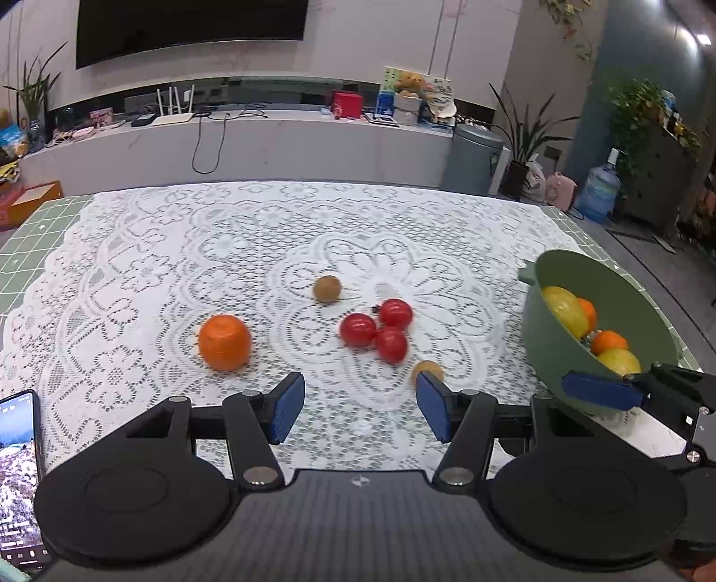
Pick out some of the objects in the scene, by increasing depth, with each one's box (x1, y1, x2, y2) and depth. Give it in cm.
orange fruit: [198, 314, 251, 371], 23.2 cm
yellow fruit: [598, 348, 641, 376], 23.7 cm
green bowl: [519, 250, 680, 415], 24.3 cm
small brown ball: [411, 360, 444, 388], 26.0 cm
red tomato: [375, 326, 408, 364], 27.1 cm
red tomato: [339, 313, 377, 347], 27.8 cm
yellow fruit: [542, 286, 590, 339], 28.6 cm
orange fruit: [590, 330, 629, 356], 29.3 cm
red tomato: [379, 299, 413, 330], 29.7 cm
small brown ball: [313, 275, 341, 303], 31.6 cm
orange fruit: [578, 298, 597, 332], 31.7 cm
white router: [151, 84, 195, 126], 125.6 cm
gray trash can: [440, 124, 504, 196], 138.7 cm
red box: [332, 92, 363, 119], 145.5 cm
potted plant: [490, 84, 580, 200], 166.6 cm
blue water bottle: [574, 148, 621, 223], 189.1 cm

